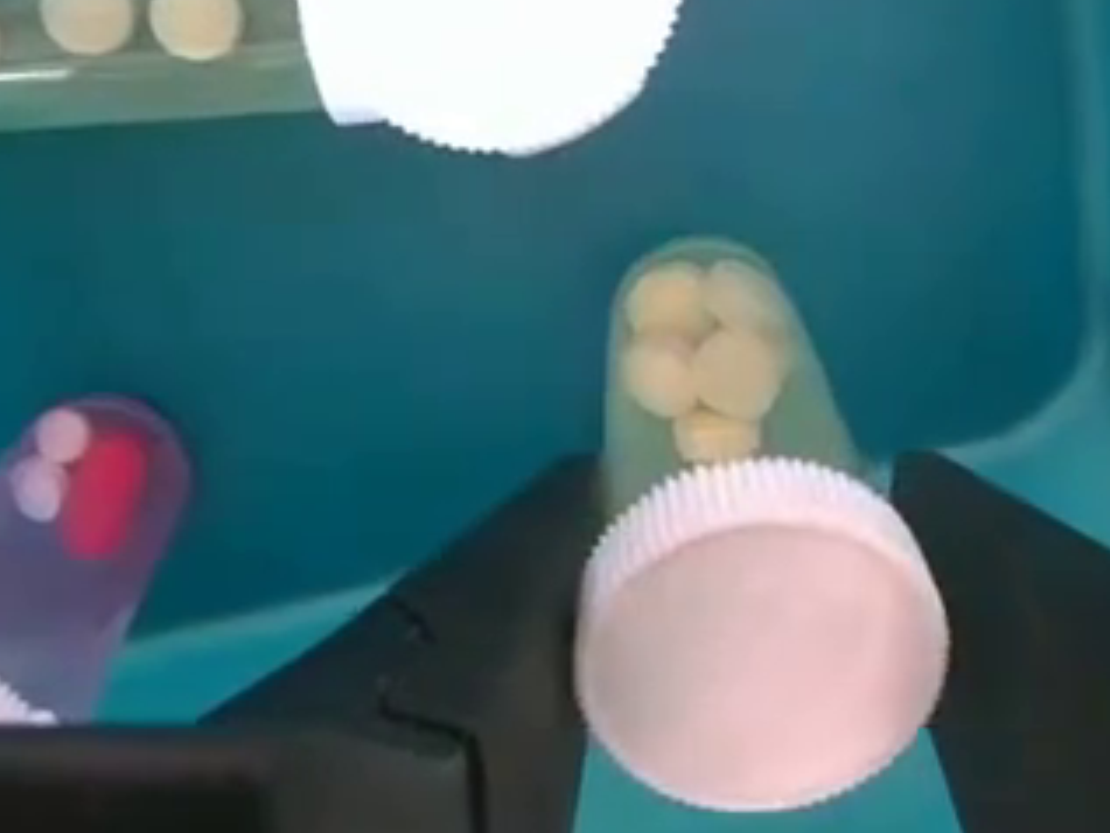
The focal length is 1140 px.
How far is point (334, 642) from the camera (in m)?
0.068
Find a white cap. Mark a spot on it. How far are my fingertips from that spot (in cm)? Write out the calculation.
Where the fingertips would meet: at (757, 495), depth ≈ 10.9 cm
White cap: at (765, 621), depth ≈ 8.4 cm
Forward = object depth - fingertip depth = 8.4 - 10.9 = -2.5 cm
Right of the fingertips ≈ -0.2 cm
Down from the fingertips ≈ 0.5 cm
Straight-line distance = sqrt(forward^2 + right^2 + down^2) = sqrt((-2.5)^2 + (-0.2)^2 + 0.5^2) = 2.6 cm
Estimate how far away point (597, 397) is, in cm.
15.4
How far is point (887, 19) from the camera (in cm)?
14.3
